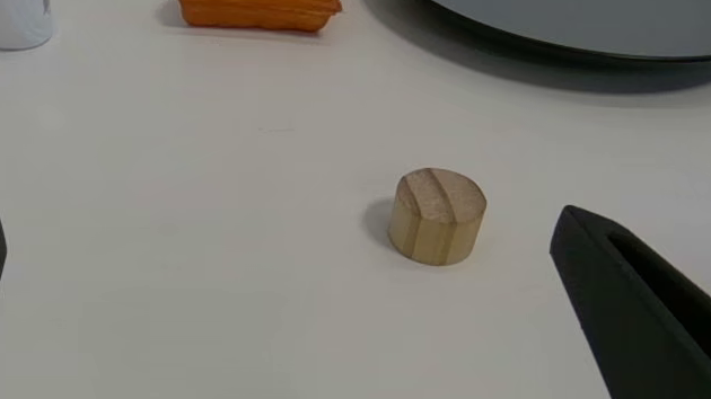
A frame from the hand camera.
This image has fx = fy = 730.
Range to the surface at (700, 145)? About 35.9cm.
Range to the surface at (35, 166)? About 28.8cm.
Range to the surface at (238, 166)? About 30.3cm.
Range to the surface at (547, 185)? About 32.0cm.
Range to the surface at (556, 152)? About 34.1cm.
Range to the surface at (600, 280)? About 11.4cm.
